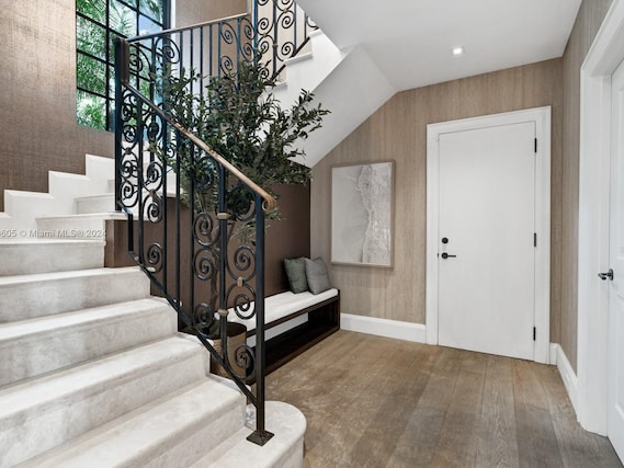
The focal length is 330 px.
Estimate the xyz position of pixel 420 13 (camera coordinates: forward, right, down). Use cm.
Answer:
(229, 75, -152)

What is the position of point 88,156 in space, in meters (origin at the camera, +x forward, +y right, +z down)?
(2.66, -1.77, -0.62)

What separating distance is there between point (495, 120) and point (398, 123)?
91 cm

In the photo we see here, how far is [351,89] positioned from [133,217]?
2162 mm

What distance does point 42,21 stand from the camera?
8.04 feet

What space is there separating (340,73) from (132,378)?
102 inches

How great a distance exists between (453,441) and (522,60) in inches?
119

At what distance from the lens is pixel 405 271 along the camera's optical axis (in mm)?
3478

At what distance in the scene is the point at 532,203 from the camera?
2.87 metres

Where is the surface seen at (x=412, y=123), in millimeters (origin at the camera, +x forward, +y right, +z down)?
(3414, 1041, -1141)

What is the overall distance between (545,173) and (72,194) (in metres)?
3.78

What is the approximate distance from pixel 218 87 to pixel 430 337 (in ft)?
9.48

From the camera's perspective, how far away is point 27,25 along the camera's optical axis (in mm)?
2377

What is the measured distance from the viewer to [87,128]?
2690mm

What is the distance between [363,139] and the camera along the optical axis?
3.69 metres

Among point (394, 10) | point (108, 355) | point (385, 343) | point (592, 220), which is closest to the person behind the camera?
point (108, 355)

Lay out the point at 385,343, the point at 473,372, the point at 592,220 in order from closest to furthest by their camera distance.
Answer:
the point at 592,220 → the point at 473,372 → the point at 385,343

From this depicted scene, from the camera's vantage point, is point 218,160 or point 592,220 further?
point 592,220

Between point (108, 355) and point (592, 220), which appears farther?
point (592, 220)

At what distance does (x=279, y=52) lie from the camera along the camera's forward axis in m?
3.31

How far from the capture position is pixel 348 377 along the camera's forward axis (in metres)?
2.60

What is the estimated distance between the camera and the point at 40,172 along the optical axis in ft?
7.94

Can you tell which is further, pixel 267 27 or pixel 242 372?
pixel 267 27
